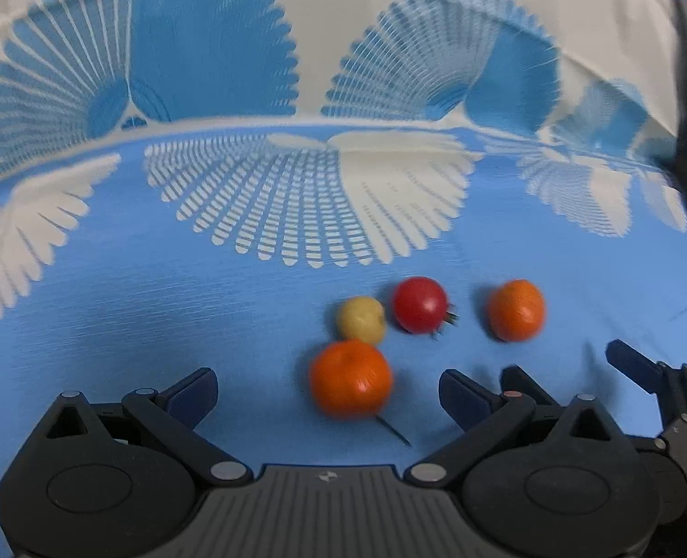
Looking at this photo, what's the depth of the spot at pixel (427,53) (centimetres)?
23.9 centimetres
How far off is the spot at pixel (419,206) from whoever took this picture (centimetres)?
23.6 centimetres
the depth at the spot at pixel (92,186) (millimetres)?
190 millimetres
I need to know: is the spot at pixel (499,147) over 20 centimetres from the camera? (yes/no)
yes
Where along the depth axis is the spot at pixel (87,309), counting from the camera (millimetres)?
154 millimetres
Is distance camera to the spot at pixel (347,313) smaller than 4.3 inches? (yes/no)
no
